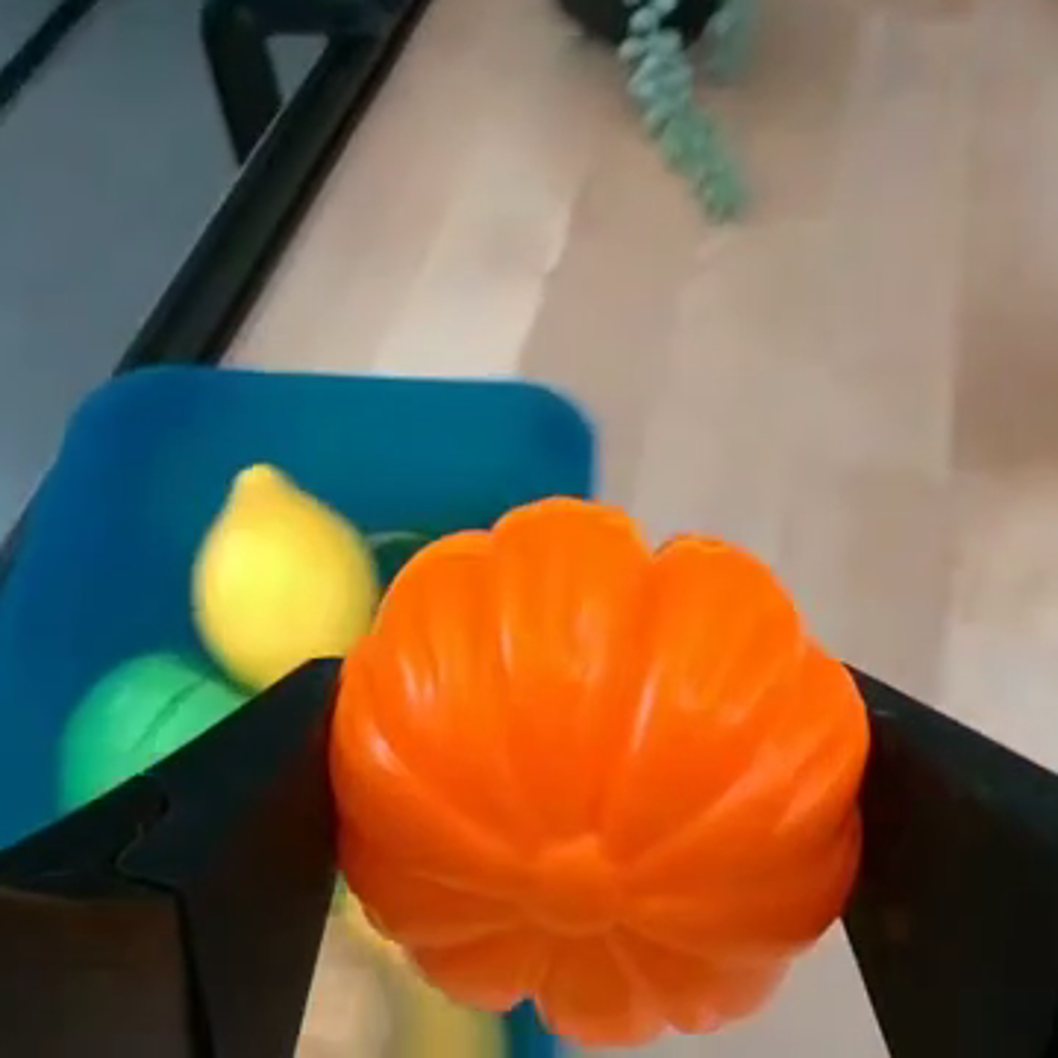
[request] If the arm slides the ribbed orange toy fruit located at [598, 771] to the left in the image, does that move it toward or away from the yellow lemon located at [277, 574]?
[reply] toward
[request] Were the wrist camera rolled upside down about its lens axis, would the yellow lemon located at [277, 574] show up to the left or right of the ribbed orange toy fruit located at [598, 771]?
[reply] right
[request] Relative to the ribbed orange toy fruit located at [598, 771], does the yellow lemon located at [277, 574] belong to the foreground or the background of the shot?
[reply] the background
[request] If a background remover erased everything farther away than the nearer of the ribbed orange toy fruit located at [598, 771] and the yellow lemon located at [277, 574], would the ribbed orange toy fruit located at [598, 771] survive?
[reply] yes
